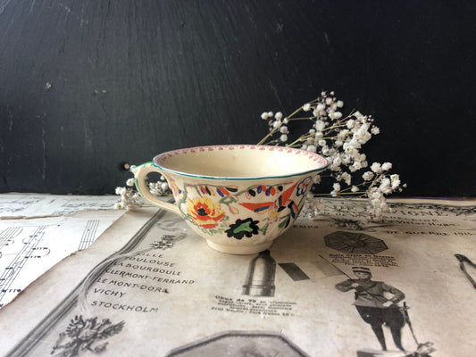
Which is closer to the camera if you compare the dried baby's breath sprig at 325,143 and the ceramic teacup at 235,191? the ceramic teacup
